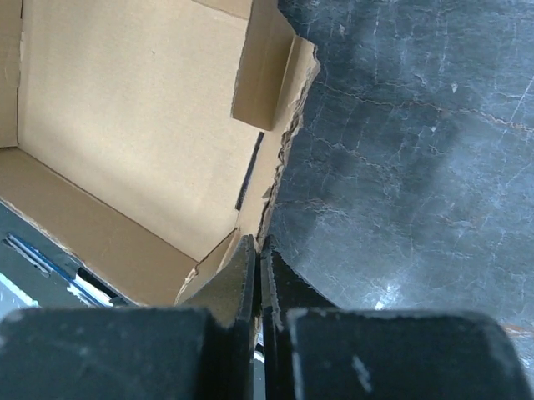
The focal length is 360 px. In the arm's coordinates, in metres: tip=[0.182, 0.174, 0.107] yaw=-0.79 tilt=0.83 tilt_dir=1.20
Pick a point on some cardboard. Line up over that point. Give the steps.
Cardboard: at (115, 104)
Spot straight below the gripper: (322, 205)
Offset right in the image: about -0.169 m
Offset up in the image: about 0.073 m
Image right, in the arm's axes = (cos(yaw), sin(yaw)) = (cos(-0.79), sin(-0.79)) = (0.704, -0.710)
Image up, in the arm's axes = (-sin(yaw), cos(yaw)) = (0.710, 0.704)
Move = offset right * image right + offset up * image up = -0.169 * (0.704, -0.710) + 0.073 * (0.710, 0.704) = (-0.067, 0.171) m
New position = tip + move = (0.182, 0.174) + (-0.067, 0.171) = (0.115, 0.345) m
Distance to move = sqrt((-0.067)^2 + 0.171^2) = 0.184 m
Lined up to begin with (within 0.02 m)? 0.184 >= 0.02, so no
